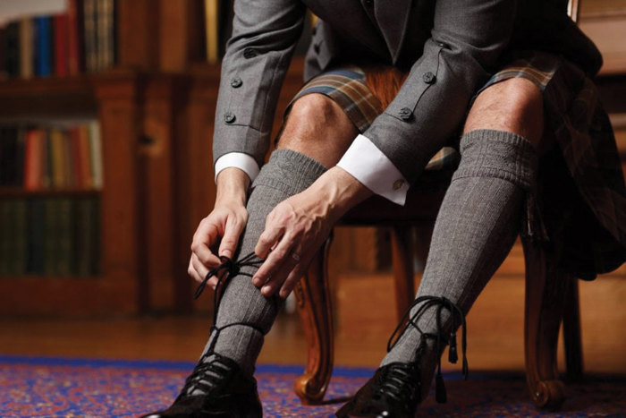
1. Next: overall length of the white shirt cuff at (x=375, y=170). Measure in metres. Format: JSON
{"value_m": 0.1}
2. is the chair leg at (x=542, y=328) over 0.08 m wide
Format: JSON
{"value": false}
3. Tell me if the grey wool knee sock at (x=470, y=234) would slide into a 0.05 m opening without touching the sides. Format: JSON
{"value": false}
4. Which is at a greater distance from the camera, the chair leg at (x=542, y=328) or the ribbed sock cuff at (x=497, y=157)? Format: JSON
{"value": "chair leg"}
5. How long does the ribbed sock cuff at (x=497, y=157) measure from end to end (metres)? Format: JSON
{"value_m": 0.1}
